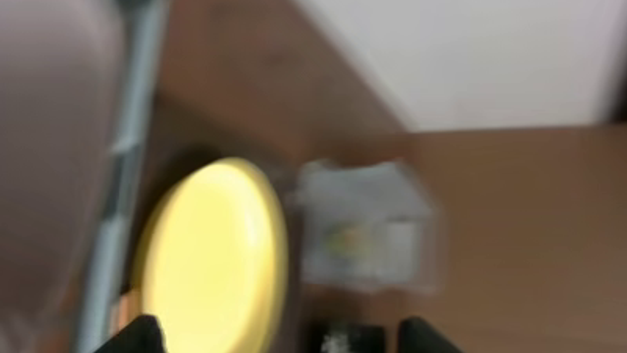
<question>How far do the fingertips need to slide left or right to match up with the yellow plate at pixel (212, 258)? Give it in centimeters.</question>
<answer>5.2 centimetres left</answer>
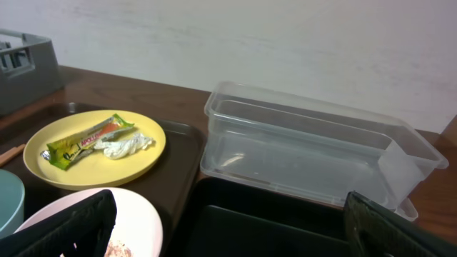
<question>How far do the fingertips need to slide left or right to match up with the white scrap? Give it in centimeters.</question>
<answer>15.5 centimetres left</answer>
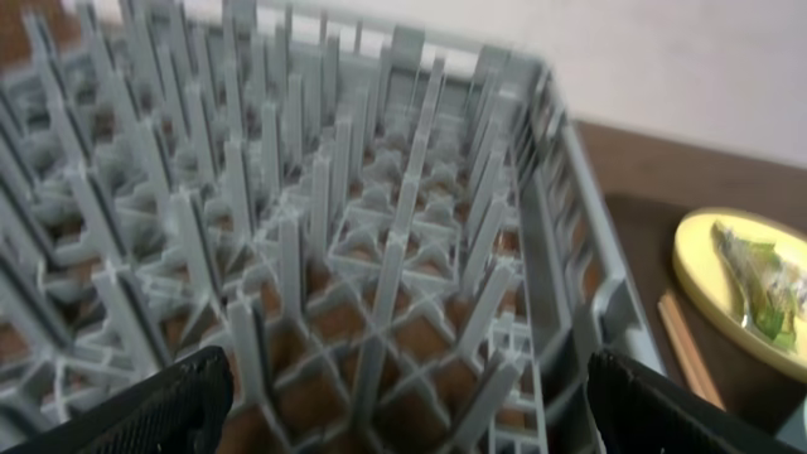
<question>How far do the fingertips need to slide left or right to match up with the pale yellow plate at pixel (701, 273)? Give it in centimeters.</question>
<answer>25.1 centimetres right</answer>
